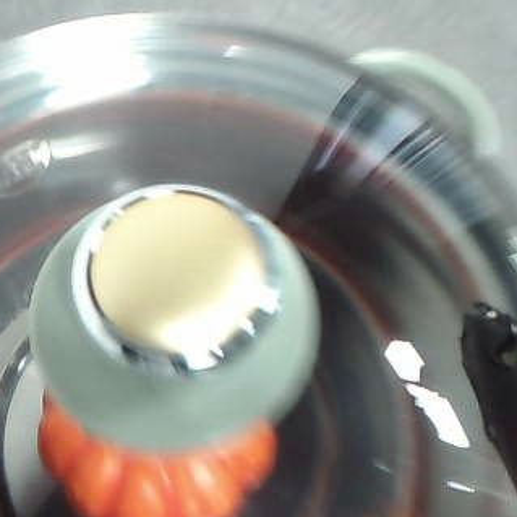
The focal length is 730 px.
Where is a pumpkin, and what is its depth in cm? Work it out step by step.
Location: (133, 496)
Edges: (49, 470), (249, 493)
Apparent span = sqrt((249 - 49)^2 + (493 - 470)^2) = 201 px
Actual span ≈ 6.7 cm
Depth = focal length * actual span / apparent span = 730 * 6.7 / 201 = 24.3 cm
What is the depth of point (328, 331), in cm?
32.0
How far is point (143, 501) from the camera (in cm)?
23.2
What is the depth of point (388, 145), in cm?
27.3
